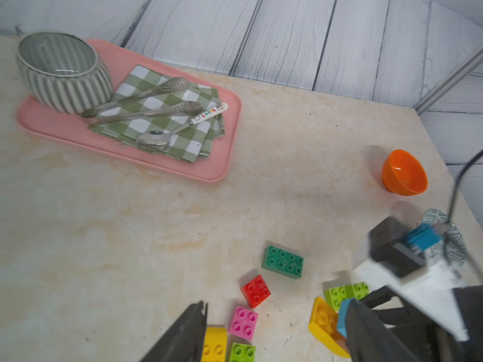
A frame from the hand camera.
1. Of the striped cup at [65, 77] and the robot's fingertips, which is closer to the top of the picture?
The striped cup at [65, 77] is nearer the top of the picture than the robot's fingertips.
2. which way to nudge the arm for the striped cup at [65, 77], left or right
Confirmed: left.
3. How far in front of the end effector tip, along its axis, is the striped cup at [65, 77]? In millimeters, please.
254 millimeters or so.
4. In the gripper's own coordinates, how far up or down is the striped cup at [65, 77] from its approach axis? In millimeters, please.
The gripper should go 74 millimeters up.
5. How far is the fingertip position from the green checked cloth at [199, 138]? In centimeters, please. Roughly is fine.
34 centimeters, roughly.
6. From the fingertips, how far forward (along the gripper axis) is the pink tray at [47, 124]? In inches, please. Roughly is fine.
Looks like 10 inches.
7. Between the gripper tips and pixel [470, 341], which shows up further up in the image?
In the image, the gripper tips appear further up.
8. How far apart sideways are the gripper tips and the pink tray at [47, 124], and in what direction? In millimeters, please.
Best guess: 323 millimeters left.
